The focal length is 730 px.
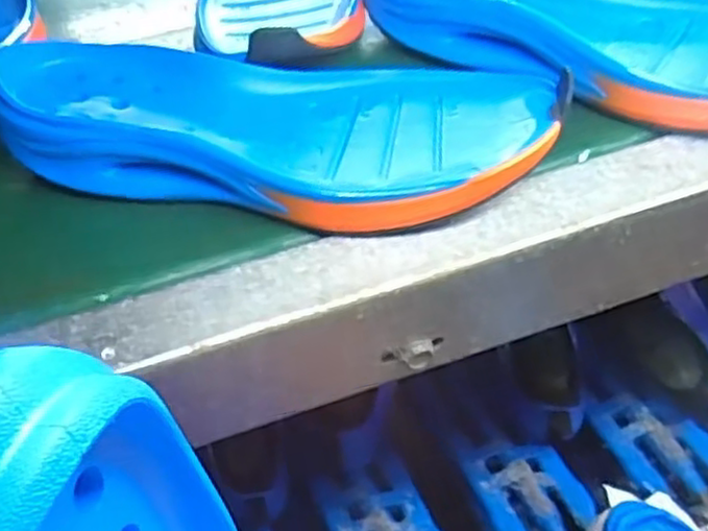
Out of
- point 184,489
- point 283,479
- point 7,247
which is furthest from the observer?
point 283,479

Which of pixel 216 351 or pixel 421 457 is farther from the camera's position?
pixel 421 457

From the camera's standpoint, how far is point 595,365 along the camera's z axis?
0.772 m

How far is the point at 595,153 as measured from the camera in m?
0.382

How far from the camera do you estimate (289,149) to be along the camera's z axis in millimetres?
353

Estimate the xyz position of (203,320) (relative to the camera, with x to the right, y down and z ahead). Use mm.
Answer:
(-64, 23, 305)

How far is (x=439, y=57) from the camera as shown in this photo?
17.20 inches

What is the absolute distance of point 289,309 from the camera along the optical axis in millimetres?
311

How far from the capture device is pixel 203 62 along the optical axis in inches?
15.67

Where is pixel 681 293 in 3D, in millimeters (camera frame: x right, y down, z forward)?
(325, 29, 779)

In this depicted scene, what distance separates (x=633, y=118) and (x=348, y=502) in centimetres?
43.6

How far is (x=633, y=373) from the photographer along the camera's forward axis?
75.5 centimetres

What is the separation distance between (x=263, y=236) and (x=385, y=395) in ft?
1.298

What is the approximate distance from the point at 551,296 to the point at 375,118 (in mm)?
125

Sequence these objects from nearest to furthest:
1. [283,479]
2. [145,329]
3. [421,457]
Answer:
[145,329], [283,479], [421,457]

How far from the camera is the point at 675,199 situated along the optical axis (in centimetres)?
36.0

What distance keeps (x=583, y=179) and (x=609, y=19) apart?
127 mm

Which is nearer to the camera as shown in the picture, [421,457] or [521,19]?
[521,19]

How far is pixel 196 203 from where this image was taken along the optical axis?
0.354m

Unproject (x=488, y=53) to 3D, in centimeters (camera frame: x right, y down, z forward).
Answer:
(7.3, -11.7, 42.0)

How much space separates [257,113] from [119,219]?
0.088 metres

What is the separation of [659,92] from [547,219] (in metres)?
0.102

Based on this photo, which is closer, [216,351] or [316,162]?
[216,351]
